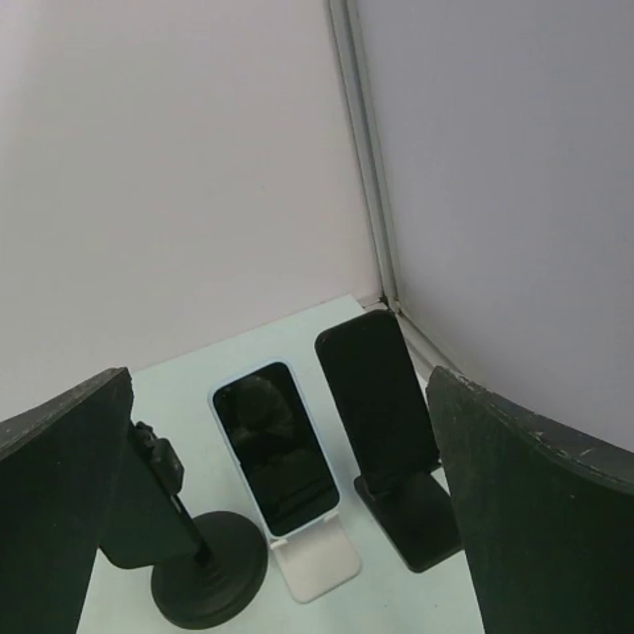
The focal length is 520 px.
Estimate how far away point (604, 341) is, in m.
0.413
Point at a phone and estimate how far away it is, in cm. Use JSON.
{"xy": [276, 445], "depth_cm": 43.2}
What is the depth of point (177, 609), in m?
0.447
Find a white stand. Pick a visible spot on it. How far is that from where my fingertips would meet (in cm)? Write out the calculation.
Where the fingertips would meet: pixel (277, 379), depth ~ 14.9 cm
White stand: pixel (320, 569), depth ~ 45.2 cm
Ahead = object depth - fingertip depth = 45.2 - 14.9 = 30.3 cm
Right of the fingertips ~ 3.5 cm
Down from the fingertips ~ 20.2 cm
Distance = sqrt(ahead**2 + right**2 + down**2) = sqrt(30.3**2 + 3.5**2 + 20.2**2) = 36.6 cm
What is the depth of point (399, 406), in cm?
44.7
